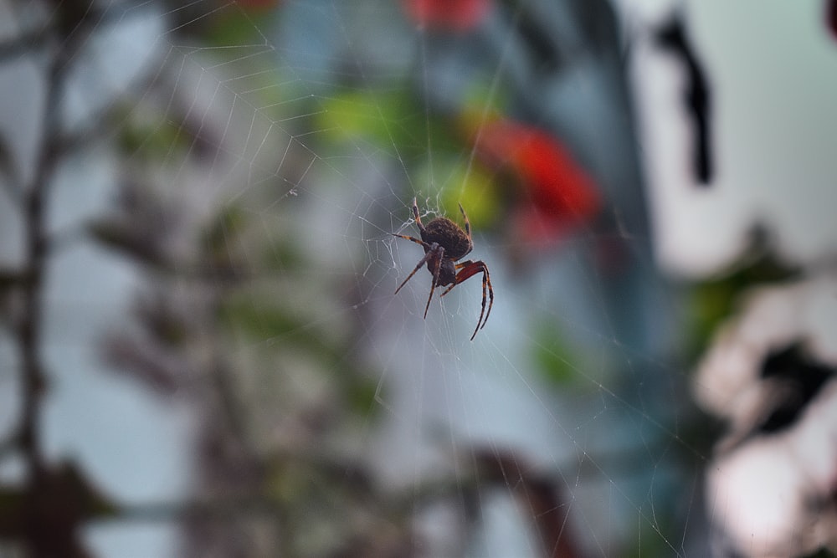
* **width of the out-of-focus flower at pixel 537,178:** 4.1 centimetres.
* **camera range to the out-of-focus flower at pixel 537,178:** 36.4 centimetres.
